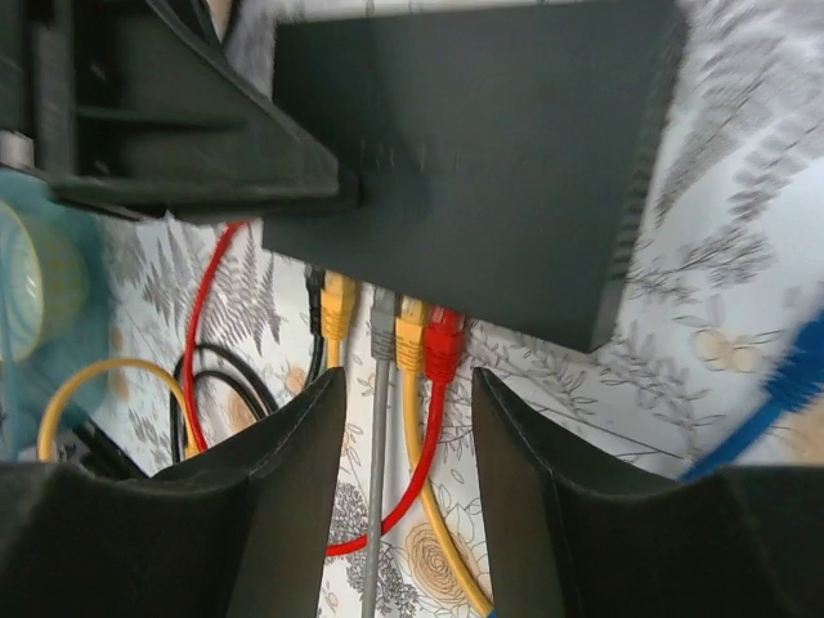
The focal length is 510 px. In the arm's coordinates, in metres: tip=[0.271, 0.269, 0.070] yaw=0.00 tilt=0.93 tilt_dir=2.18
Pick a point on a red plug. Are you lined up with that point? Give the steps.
Red plug: at (444, 328)
Going straight down, the gripper lands at: (503, 344)
Offset right in the image: about -0.017 m
Offset up in the image: about 0.006 m
Image right, in the arm's axes = (cos(yaw), sin(yaw)) = (cos(0.00), sin(0.00)) = (1.000, 0.000)
Image up, in the arm's axes = (-sin(yaw), cos(yaw)) = (0.000, 1.000)
Move = offset right * image right + offset up * image up = -0.017 * (1.000, 0.000) + 0.006 * (0.000, 1.000) = (-0.017, 0.006) m
Goal = tip + move = (0.271, 0.269) + (-0.017, 0.006) = (0.254, 0.275) m
Distance to move = sqrt((-0.017)^2 + 0.006^2) = 0.018 m
Lined up (within 0.02 m)? 0.018 < 0.02, so yes
